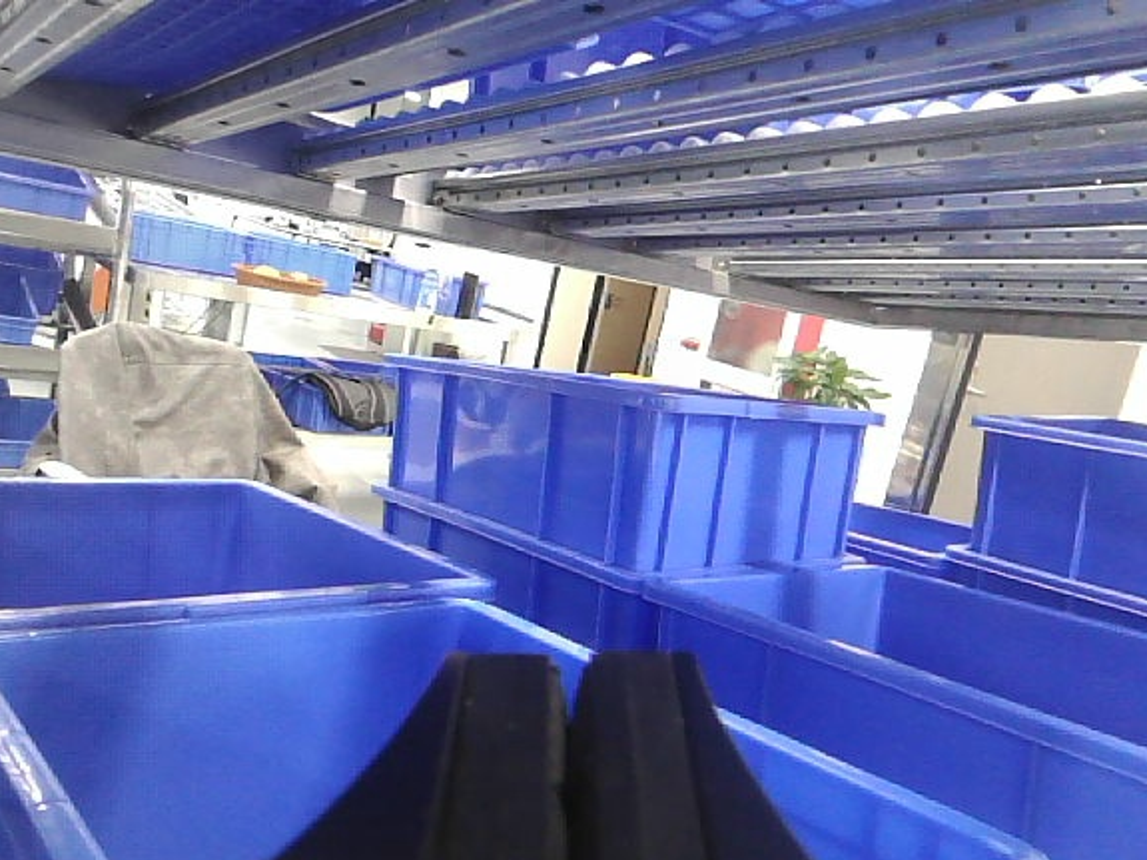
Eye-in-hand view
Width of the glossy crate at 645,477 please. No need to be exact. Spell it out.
One hundred fifty-nine millimetres.
